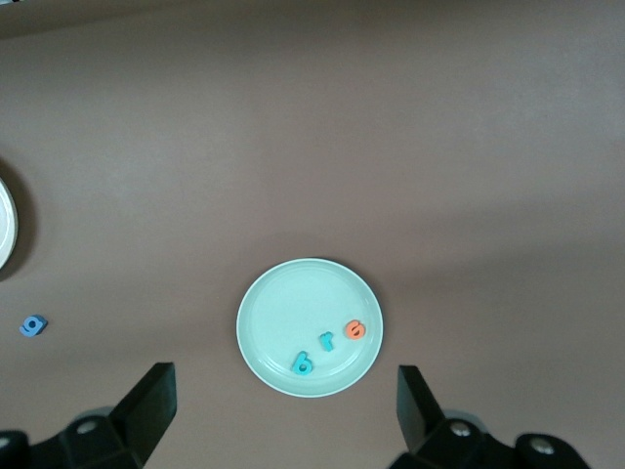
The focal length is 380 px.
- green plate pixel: (283, 331)
